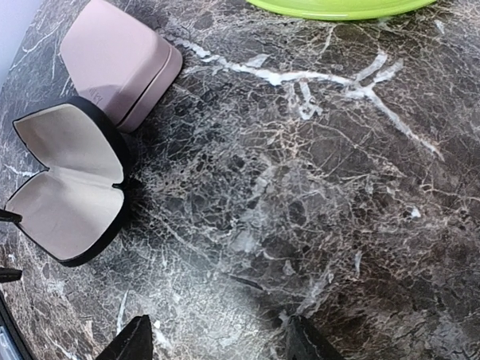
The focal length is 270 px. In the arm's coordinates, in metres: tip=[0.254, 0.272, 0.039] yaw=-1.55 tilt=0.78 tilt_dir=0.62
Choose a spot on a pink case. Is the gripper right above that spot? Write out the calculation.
Pink case: at (118, 60)
Where the gripper would land: (251, 311)
Offset right in the image ≈ -0.071 m
Offset up in the image ≈ 0.144 m
Image right, in the arm's axes = (cos(yaw), sin(yaw)) = (cos(-1.55), sin(-1.55)) = (0.021, -1.000)
Image up, in the arm's axes = (-sin(yaw), cos(yaw)) = (1.000, 0.021)
Move = offset right × image right + offset up × image up = -0.071 × (0.021, -1.000) + 0.144 × (1.000, 0.021) = (0.143, 0.074) m
New position = tip + move = (0.254, 0.272) + (0.143, 0.074) = (0.397, 0.346) m
Distance to move = √(0.143² + 0.074²) = 0.161 m
Lined up (within 0.02 m)? 0.161 ≥ 0.02, so no
